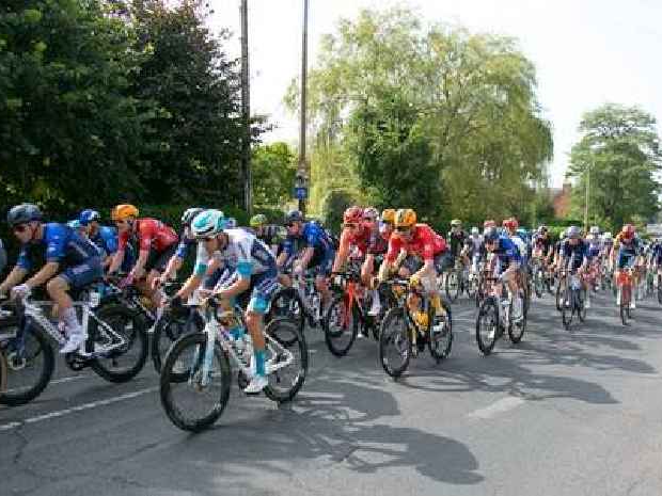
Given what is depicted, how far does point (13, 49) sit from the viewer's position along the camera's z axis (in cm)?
1203

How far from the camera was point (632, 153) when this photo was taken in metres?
75.4

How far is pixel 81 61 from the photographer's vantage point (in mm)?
13292

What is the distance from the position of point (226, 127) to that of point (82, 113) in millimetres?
6975

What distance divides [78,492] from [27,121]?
31.2 feet

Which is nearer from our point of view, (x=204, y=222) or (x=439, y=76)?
(x=204, y=222)

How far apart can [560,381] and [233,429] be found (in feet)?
14.1

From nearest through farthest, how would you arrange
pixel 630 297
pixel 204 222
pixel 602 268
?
pixel 204 222 → pixel 630 297 → pixel 602 268

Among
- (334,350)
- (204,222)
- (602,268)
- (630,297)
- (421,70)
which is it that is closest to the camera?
(204,222)

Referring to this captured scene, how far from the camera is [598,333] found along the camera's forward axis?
42.6ft

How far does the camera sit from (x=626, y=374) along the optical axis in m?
9.25

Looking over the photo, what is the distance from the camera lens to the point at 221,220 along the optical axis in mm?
6512

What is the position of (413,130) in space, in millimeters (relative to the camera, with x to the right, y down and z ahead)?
(3436, -4873, 29884)

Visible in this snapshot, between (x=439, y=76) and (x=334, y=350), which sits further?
(x=439, y=76)

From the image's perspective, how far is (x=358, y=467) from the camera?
545 centimetres

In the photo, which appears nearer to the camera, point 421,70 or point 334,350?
point 334,350

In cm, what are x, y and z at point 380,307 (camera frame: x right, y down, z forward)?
(71, 85, 1029)

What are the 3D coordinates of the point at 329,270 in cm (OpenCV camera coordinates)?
(-2, 35, 1133)

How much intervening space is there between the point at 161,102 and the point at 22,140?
811 cm

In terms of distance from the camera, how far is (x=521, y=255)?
1216 cm

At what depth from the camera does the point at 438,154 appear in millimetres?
34332

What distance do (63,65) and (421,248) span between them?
6.83m

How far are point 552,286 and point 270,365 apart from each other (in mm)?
16831
